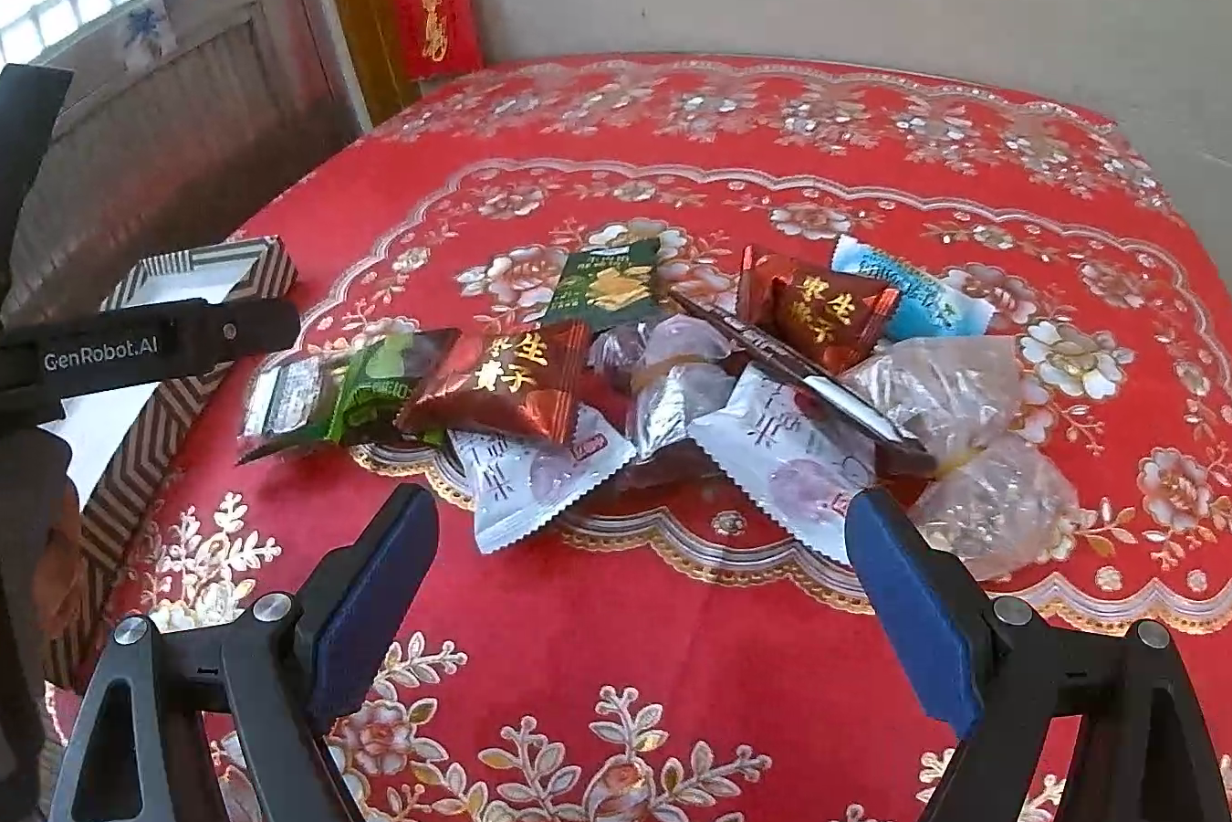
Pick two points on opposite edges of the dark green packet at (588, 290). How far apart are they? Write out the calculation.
Real size ≈ 4.7 cm
Opposite edges: (552, 297), (653, 280)
Apparent size = √((653 − 552)² + (297 − 280)²) = 102 px
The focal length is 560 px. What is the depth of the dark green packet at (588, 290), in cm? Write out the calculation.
Depth = focal length × real size ÷ apparent size = 560 × 4.7 ÷ 102 = 25.8 cm
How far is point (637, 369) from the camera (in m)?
0.209
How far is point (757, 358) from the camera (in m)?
0.204
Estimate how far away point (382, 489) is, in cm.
21.6
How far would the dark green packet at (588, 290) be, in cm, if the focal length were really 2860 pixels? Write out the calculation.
Depth = focal length × real size ÷ apparent size = 2860 × 4.7 ÷ 102 = 131.8 cm
